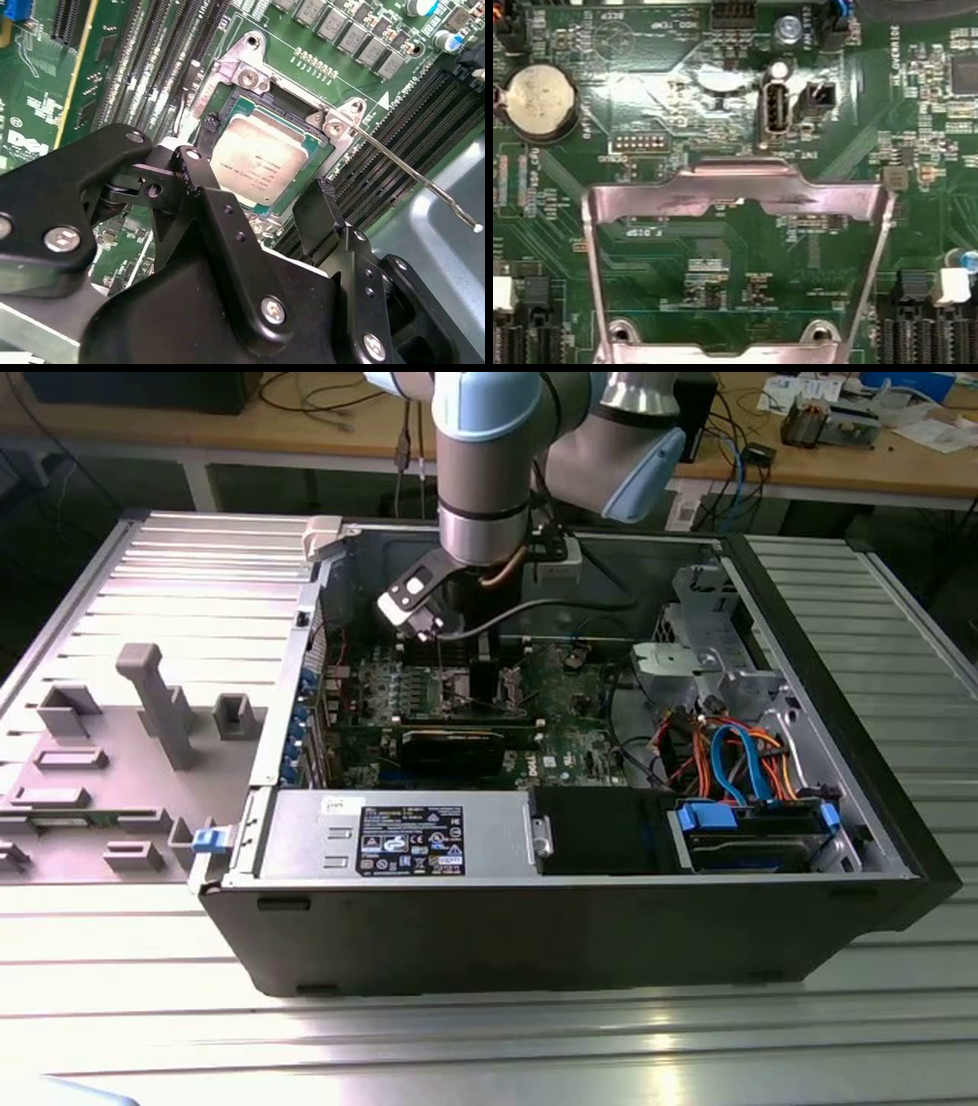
Please report the distance between the lens and point (903, 218). (Unit: mm) A rough figure will do. Return JSON.
Answer:
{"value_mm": 168}
For this image, determine the depth of point (920, 194). (Unit: mm) A rough figure will do. Return JSON.
Answer:
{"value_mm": 170}
Range to point (962, 74) in mm? A rough figure will do. Return JSON.
Answer:
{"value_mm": 177}
i need the depth for point (840, 184)
(Unit: mm) A rough figure will do. Return JSON.
Answer:
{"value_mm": 158}
Checking: how far is point (964, 238) from my camera right now in mm? A rough figure will do. Return JSON.
Answer:
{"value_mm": 169}
depth of point (559, 143)
(Unit: mm) A rough figure will do. Return JSON.
Answer:
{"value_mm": 163}
How far apart, point to point, are point (840, 184) and point (962, 74) in mm? A rough figure will do. Return JSON.
Answer:
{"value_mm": 52}
